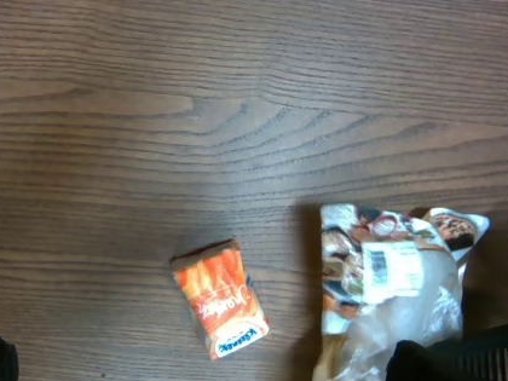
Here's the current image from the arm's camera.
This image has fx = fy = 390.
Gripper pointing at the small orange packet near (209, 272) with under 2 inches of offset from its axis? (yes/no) no
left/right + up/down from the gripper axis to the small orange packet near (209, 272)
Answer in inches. right 0.3 and down 3.2
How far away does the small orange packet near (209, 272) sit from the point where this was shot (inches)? 10.8
